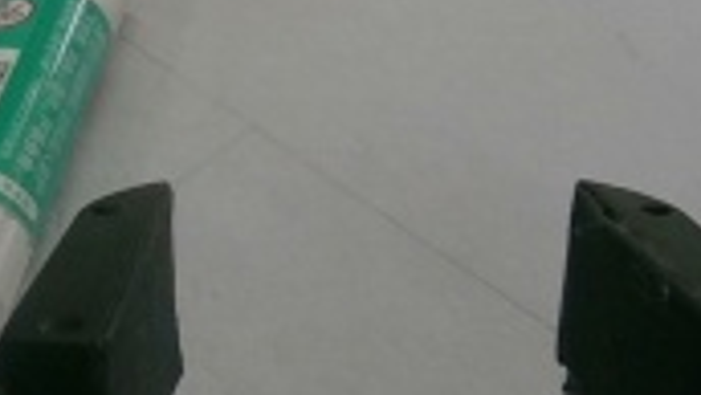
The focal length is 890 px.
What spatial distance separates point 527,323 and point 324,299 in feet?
0.126

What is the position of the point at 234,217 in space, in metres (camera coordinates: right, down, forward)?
(-0.023, 0.004, 0.176)

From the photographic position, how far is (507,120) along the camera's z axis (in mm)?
203

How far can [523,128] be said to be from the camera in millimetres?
202

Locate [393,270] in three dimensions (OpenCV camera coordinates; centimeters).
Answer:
(0.8, 1.4, 17.2)

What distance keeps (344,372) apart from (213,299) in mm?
28

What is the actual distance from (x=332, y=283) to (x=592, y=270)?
7.9 centimetres

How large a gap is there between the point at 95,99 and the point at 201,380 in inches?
2.91

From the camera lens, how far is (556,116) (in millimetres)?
205

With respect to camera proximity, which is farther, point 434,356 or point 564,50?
point 564,50

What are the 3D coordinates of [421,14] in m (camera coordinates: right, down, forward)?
(0.018, -0.046, 0.224)

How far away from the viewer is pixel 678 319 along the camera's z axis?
8.1 centimetres

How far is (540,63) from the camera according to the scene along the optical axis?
21.7 centimetres

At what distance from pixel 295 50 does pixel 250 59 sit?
0.036 ft

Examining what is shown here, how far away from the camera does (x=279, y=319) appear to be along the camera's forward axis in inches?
6.41

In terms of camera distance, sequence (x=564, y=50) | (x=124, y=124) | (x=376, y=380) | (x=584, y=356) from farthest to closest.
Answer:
(x=564, y=50)
(x=124, y=124)
(x=376, y=380)
(x=584, y=356)

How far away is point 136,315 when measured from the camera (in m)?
0.081

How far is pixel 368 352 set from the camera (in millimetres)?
160

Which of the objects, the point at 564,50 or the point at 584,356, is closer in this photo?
the point at 584,356

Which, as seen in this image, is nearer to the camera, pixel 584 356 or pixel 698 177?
pixel 584 356

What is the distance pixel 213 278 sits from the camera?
0.547ft

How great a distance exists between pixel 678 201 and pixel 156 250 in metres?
0.135

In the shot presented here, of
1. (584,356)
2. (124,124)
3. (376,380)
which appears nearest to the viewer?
(584,356)
